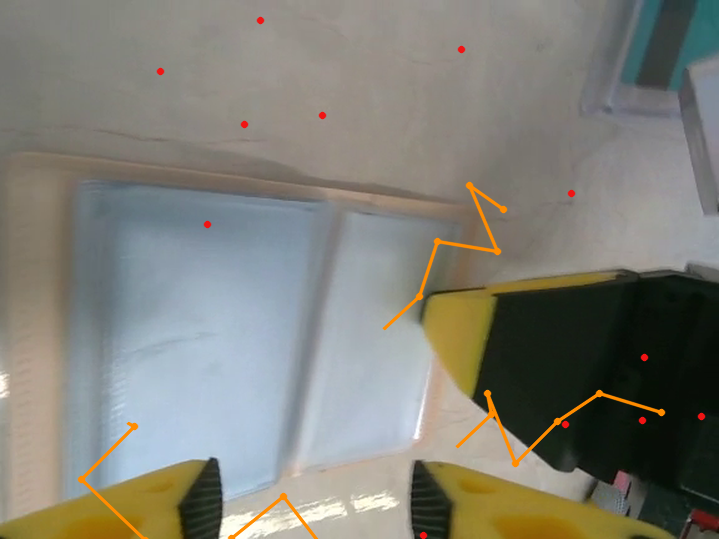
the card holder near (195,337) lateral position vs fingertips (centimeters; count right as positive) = -3
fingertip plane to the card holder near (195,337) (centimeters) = 6
